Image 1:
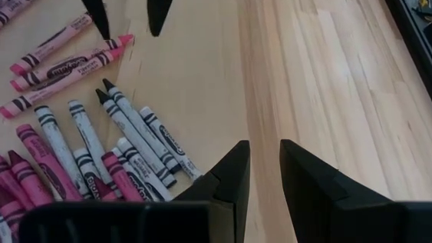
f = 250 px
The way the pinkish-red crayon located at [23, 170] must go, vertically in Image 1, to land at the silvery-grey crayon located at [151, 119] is up.
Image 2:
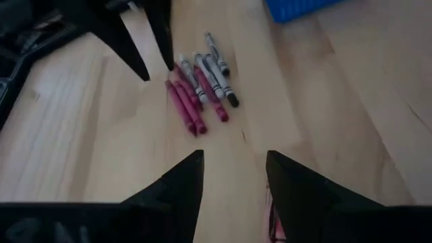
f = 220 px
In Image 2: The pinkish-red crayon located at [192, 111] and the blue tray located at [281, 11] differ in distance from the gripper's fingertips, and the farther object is the blue tray.
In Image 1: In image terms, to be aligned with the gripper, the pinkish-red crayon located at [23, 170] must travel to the right.
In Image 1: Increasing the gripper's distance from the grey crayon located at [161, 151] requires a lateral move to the right.
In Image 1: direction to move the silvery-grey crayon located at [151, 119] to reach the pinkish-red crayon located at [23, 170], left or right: left
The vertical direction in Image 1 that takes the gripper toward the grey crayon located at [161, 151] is down.
